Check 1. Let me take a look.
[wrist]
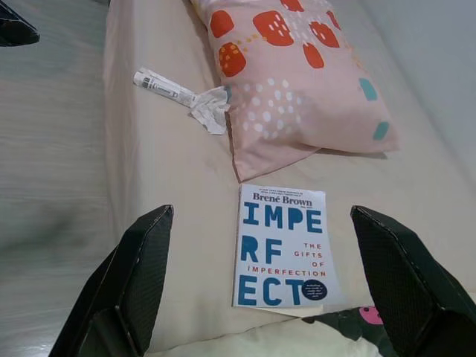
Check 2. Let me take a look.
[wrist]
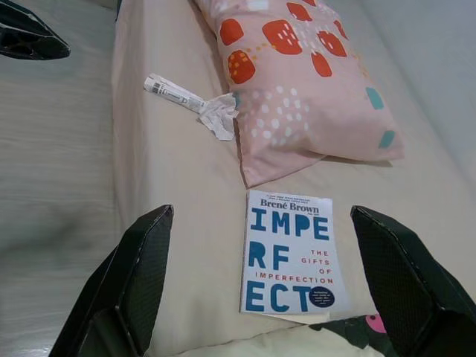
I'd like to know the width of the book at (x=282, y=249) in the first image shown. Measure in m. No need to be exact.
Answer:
0.15 meters
